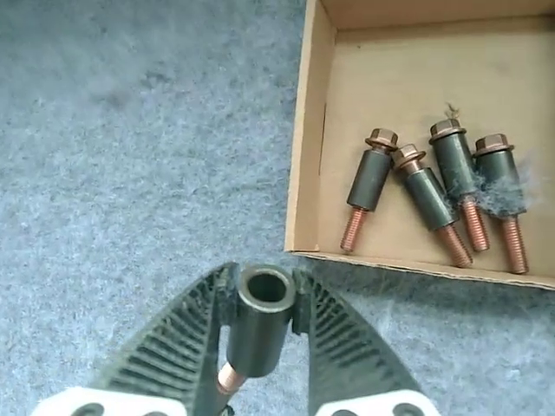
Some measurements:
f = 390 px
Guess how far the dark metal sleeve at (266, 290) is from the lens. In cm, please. 11.7 centimetres
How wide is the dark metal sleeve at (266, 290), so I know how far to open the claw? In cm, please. 1.5 centimetres
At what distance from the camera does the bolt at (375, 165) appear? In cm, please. 22.3 centimetres
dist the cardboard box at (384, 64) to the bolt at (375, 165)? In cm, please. 6.9 centimetres
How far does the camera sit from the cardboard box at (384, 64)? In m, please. 0.244 metres
